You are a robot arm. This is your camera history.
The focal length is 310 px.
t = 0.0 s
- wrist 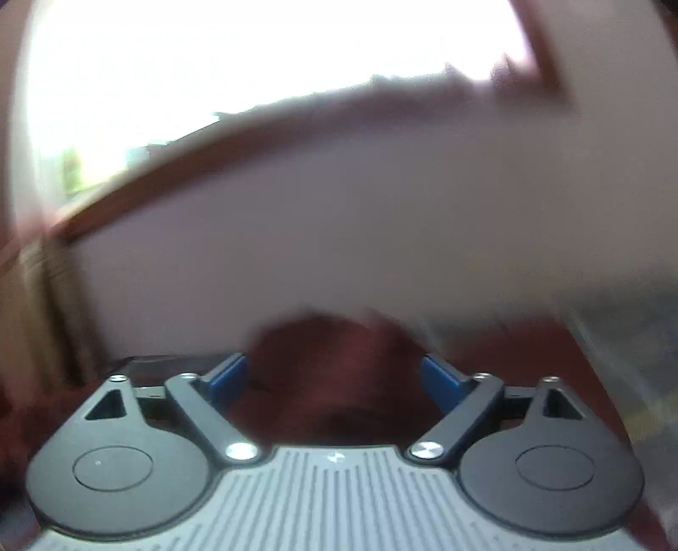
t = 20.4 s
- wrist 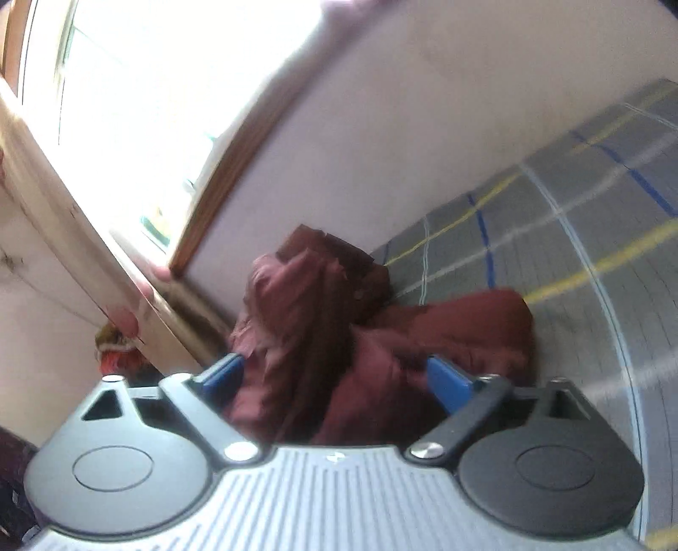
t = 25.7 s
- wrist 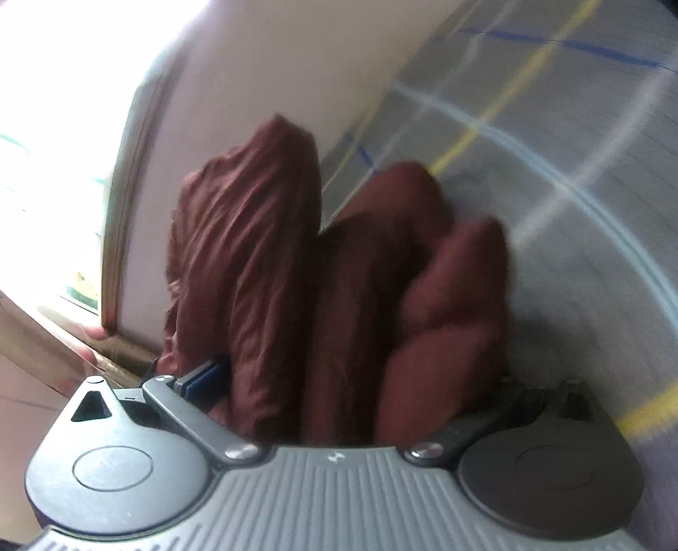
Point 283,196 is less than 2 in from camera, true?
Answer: no
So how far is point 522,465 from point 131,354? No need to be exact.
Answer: around 43 in
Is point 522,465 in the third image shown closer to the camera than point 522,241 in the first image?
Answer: yes
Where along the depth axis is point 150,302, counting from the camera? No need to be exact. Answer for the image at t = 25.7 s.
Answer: around 33 in
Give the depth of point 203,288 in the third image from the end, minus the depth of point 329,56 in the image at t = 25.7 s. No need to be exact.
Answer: 5 in
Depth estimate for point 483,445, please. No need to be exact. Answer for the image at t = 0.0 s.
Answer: around 2 in
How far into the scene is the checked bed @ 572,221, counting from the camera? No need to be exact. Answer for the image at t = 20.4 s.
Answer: around 9 in
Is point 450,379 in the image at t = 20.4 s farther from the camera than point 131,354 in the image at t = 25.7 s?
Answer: no
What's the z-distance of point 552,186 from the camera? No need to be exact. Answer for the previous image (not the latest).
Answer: around 11 in
